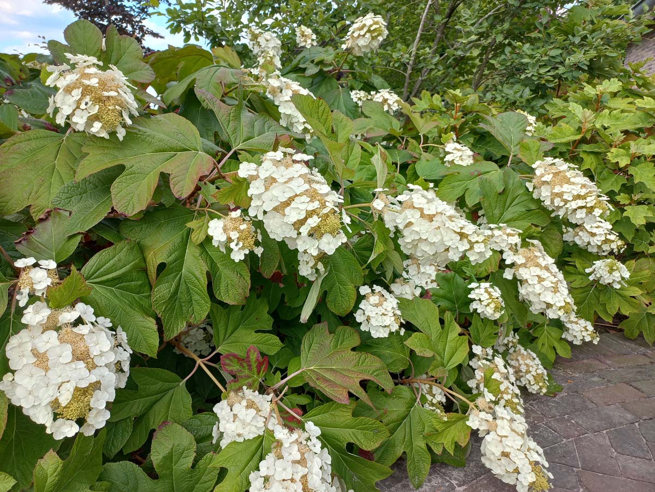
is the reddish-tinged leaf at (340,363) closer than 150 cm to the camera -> yes
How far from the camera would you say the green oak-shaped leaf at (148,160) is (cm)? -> 74.6 cm
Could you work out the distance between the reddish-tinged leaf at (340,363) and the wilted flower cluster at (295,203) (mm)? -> 297 mm
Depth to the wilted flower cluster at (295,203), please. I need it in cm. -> 67.0 cm
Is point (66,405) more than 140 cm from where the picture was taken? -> no
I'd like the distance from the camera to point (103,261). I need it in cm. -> 71.5 cm
